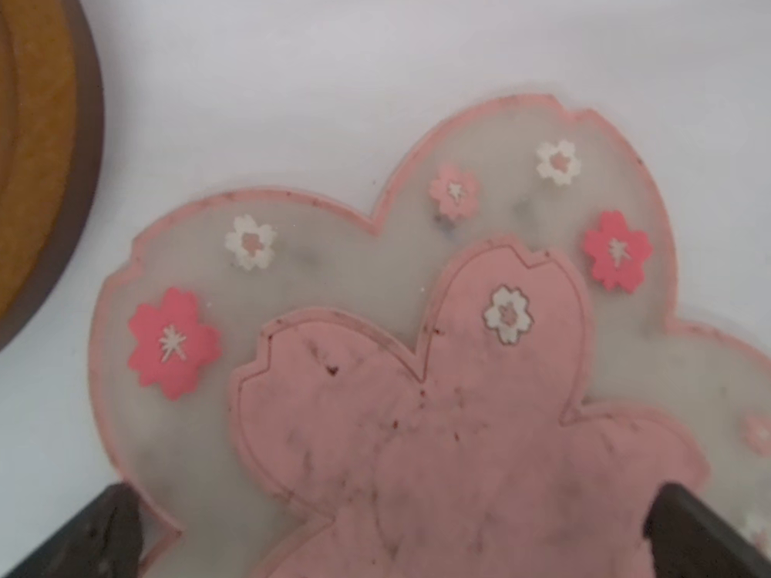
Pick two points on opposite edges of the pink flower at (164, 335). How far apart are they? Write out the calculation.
Real size ≈ 1.8 cm
Opposite edges: (144, 303), (196, 386)
Apparent size = √((196 − 144)² + (386 − 303)²) = 98 px
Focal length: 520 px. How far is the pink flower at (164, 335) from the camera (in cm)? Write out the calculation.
Depth = focal length × real size / apparent size = 520 × 1.8 / 98 = 9.6 cm
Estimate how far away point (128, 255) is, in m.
0.100
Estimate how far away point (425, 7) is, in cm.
11.0
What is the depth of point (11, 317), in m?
0.092
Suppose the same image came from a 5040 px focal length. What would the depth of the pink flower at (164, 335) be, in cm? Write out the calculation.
Depth = focal length × real size / apparent size = 5040 × 1.8 / 98 = 92.6 cm
